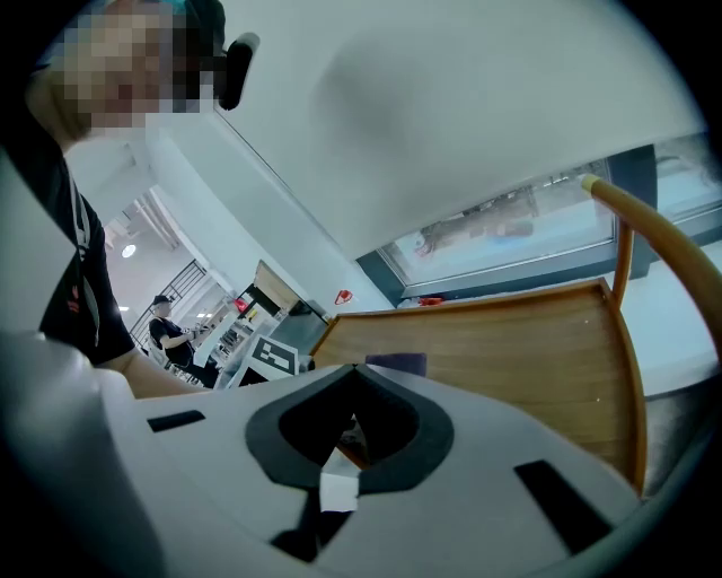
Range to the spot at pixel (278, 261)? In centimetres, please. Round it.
54 centimetres
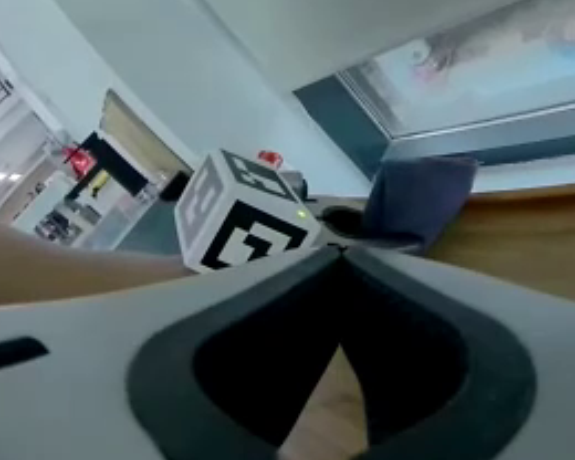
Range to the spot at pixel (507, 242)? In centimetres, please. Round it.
25 centimetres
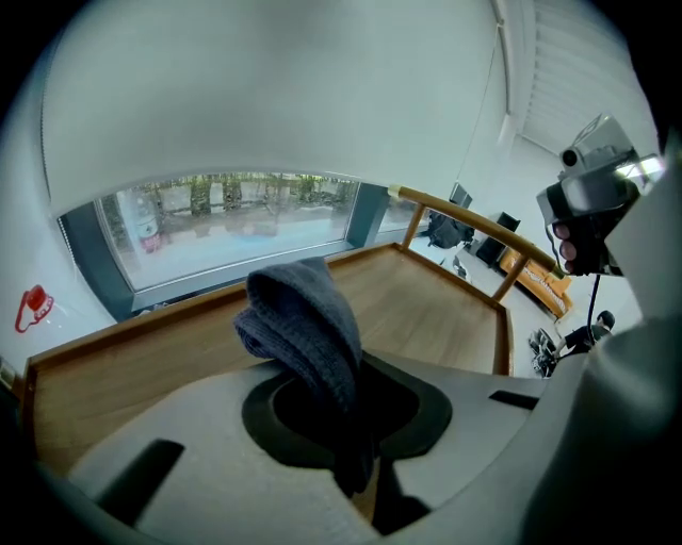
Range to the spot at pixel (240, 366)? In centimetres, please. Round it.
11 centimetres
